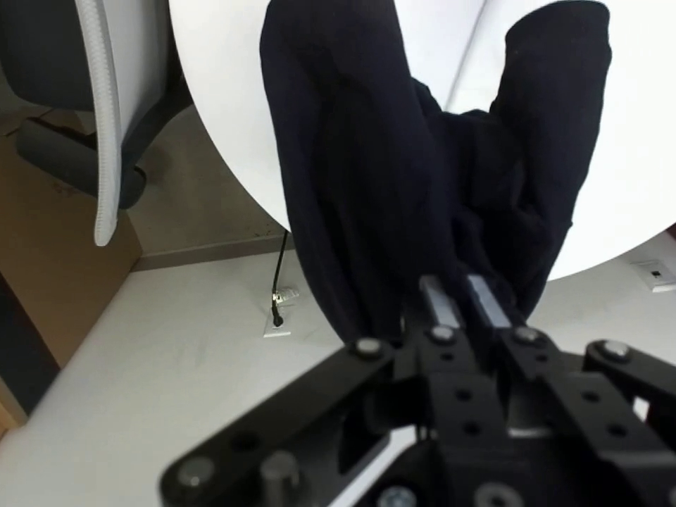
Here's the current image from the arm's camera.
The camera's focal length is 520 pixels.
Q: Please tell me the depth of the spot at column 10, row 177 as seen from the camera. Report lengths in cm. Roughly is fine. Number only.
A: 118
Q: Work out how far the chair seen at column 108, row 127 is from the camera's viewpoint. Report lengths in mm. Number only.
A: 476
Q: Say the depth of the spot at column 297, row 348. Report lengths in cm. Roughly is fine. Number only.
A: 118
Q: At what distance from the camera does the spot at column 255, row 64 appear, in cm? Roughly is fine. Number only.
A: 75
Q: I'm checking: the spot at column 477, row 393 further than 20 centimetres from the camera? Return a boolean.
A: false
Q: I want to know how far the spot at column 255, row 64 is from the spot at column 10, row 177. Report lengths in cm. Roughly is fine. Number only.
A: 75
